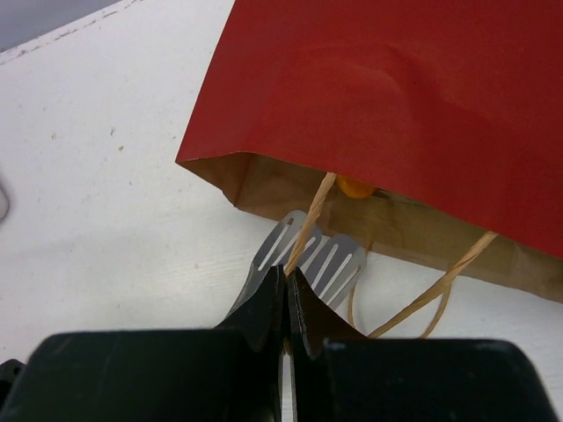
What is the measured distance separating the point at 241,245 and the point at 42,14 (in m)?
0.44

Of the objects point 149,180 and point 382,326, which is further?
point 149,180

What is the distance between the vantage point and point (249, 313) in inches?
3.58

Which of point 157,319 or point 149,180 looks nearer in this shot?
point 157,319

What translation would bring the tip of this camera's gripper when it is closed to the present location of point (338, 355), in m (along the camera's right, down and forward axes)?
(0.006, -0.004, -0.116)

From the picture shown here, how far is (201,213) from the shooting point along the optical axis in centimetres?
36.7

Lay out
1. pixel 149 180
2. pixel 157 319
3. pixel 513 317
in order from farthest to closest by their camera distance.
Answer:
pixel 149 180 → pixel 157 319 → pixel 513 317

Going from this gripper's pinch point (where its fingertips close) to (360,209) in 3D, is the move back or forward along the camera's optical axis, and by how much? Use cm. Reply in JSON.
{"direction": "forward", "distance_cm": 17.3}

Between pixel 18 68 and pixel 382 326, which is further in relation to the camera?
pixel 18 68

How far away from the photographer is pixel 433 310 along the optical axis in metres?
0.30

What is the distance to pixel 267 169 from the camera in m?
0.33

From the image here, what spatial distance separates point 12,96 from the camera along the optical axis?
0.47 meters

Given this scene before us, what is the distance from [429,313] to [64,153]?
454 millimetres

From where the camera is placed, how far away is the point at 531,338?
0.901ft

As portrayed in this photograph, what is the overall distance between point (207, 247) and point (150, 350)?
1.096 ft

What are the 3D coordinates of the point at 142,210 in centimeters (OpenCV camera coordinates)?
(-16.3, -0.7, 38.6)

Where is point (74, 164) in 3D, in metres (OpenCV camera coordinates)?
(-0.264, -0.064, 0.422)

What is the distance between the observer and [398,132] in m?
0.15

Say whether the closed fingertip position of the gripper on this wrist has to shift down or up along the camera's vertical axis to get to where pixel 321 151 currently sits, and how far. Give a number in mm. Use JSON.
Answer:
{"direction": "up", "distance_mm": 46}

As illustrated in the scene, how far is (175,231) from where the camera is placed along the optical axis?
0.37 meters

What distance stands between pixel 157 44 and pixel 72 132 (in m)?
0.15

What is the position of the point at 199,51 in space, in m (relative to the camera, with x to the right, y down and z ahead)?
(-0.105, -0.193, 0.403)

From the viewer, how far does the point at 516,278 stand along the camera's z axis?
282 mm

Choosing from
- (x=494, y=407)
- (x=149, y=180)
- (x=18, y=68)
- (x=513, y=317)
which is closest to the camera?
(x=494, y=407)

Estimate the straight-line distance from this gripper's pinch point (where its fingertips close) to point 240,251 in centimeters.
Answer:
20.5

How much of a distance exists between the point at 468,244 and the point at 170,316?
294 mm

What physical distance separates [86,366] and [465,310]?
12.39 inches
